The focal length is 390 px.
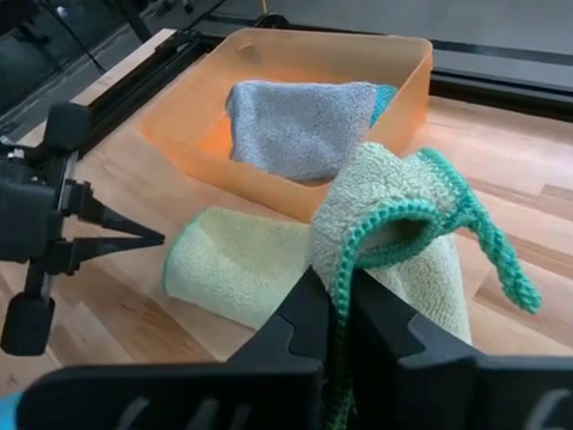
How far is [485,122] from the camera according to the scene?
1.152 ft

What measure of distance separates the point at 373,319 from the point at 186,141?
0.421 metres

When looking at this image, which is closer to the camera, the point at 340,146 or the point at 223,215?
the point at 340,146

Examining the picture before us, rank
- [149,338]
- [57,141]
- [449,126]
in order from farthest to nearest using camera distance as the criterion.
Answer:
[449,126], [149,338], [57,141]

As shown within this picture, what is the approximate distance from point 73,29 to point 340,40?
327.0 centimetres

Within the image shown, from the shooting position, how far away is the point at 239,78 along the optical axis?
0.494 metres

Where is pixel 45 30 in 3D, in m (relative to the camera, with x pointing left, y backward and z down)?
(1.857, -3.032, -1.424)

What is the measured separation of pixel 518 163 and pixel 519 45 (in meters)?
1.777

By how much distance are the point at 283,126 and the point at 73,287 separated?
26.4cm

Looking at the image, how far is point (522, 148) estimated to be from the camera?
0.320m

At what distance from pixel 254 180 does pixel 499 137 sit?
0.219 m

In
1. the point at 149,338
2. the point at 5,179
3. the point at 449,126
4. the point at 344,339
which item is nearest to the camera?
the point at 344,339

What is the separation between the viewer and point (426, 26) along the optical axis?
2015 millimetres

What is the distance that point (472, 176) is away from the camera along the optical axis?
1.048ft

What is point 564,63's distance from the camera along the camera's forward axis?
1.537 meters

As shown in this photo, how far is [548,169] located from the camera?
29.9 centimetres

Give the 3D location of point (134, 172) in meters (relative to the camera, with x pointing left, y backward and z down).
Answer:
(0.188, -0.484, -0.052)

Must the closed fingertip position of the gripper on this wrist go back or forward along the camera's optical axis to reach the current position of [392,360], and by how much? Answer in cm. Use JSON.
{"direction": "back", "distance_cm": 4.8}

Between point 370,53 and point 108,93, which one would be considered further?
point 108,93

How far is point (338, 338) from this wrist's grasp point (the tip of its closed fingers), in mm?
24

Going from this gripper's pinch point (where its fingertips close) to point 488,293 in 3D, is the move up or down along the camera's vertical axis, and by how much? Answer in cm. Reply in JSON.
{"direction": "down", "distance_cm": 3.4}

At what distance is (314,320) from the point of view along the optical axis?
72 millimetres

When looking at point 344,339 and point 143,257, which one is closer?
point 344,339

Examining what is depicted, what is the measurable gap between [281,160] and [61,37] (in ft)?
11.656

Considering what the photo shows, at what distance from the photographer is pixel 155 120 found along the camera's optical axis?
17.03 inches

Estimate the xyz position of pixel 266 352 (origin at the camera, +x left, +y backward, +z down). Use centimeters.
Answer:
(0.3, -6.1, 2.2)

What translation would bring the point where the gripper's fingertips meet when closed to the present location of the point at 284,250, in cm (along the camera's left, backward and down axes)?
(1.6, -21.6, 1.1)
